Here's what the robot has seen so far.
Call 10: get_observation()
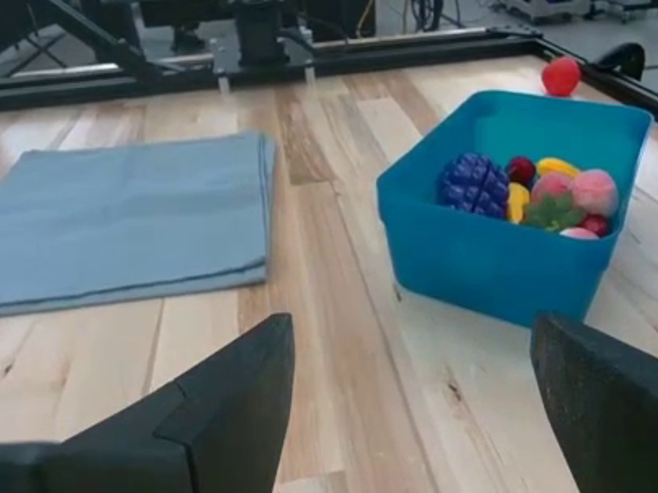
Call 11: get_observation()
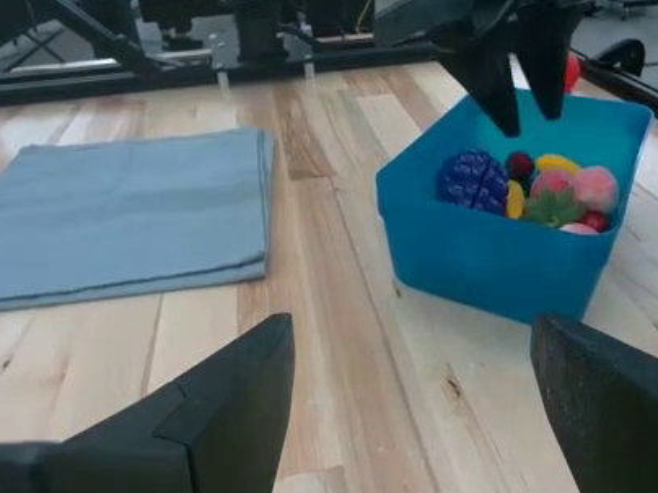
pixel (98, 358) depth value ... 28.7 cm
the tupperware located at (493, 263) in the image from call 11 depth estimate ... 26.6 cm
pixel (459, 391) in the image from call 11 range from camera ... 24.9 cm
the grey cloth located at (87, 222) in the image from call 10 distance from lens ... 40.7 cm
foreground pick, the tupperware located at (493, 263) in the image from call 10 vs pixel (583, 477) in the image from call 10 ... Pixel (583, 477) in the image from call 10
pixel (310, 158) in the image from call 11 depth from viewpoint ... 47.1 cm
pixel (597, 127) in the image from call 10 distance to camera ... 36.9 cm
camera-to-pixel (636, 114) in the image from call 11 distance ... 34.8 cm
